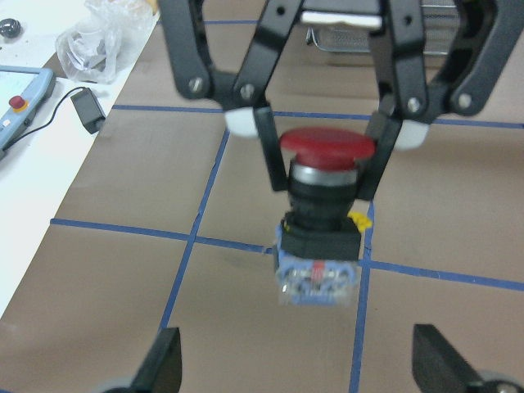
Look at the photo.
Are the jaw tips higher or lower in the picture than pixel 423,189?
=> lower
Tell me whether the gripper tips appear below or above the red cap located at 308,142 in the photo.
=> below
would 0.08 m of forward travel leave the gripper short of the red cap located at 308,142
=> no
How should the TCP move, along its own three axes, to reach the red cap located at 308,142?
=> right: 0.011 m; up: 0.082 m; forward: 0.052 m
